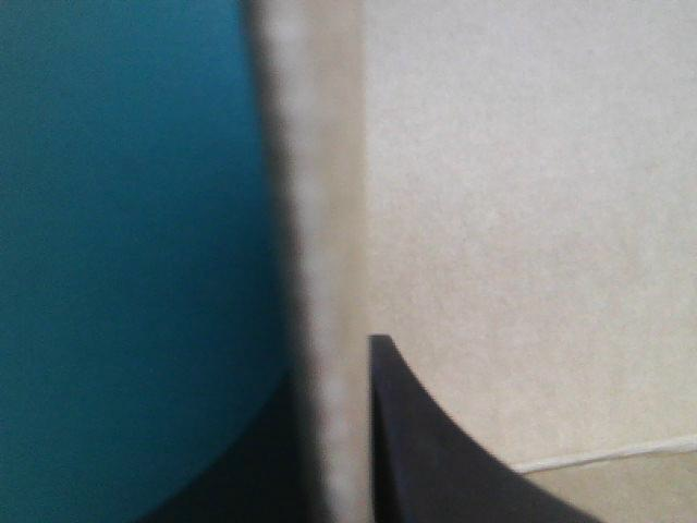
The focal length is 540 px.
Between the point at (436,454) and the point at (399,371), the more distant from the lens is the point at (399,371).
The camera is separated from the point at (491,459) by 71 millimeters.
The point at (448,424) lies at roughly 81 millimeters from the camera.
